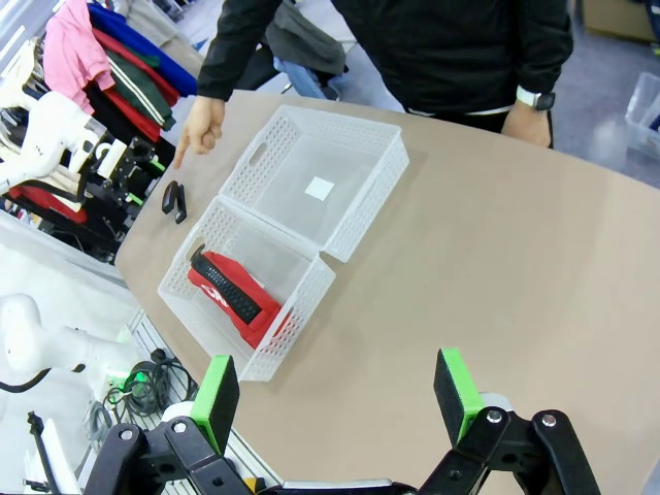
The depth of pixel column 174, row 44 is 261.0 centimeters.
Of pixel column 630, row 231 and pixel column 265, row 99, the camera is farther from pixel column 265, row 99.
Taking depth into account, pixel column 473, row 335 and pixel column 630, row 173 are 132.2 centimeters apart.
